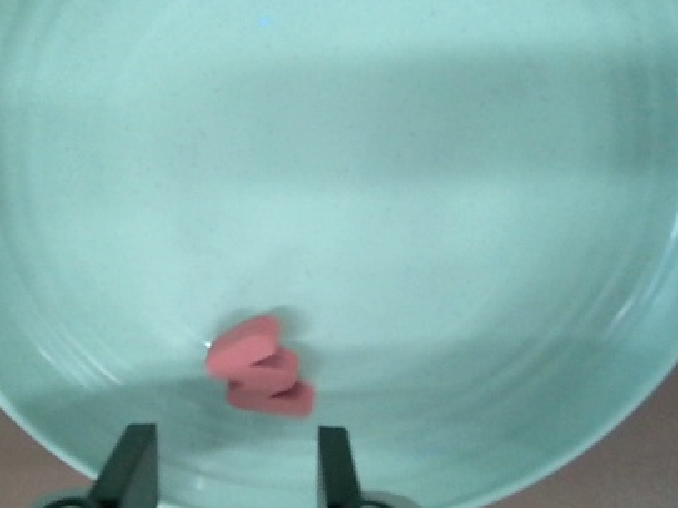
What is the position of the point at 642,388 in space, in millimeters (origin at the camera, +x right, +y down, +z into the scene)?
(79, 35, 176)

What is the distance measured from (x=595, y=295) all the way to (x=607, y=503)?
3.58 inches

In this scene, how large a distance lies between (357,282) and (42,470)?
0.124 metres

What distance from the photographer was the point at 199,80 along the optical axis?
0.154 metres

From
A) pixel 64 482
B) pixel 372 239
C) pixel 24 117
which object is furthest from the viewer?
pixel 64 482

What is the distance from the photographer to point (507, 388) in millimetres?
193

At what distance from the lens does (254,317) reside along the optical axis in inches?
7.22

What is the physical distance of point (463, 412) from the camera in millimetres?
196

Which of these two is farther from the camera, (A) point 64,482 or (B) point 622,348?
(A) point 64,482

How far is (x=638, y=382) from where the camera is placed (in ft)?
0.585

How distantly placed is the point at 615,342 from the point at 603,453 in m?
0.058

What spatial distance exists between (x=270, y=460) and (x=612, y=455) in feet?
0.368

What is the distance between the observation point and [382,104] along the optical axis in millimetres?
160

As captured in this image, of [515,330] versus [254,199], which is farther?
[515,330]

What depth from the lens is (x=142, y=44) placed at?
0.149 meters

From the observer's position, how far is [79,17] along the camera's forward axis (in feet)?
0.471

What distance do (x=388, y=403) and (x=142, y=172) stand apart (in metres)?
0.099

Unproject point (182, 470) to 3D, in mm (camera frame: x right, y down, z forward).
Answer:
(-47, 64, 190)

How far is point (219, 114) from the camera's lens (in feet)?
0.519

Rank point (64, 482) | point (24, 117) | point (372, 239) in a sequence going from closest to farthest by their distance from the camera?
point (24, 117) → point (372, 239) → point (64, 482)

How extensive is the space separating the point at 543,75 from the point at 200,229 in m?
0.095

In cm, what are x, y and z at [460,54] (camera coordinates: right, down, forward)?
(2.9, -4.8, 15.6)
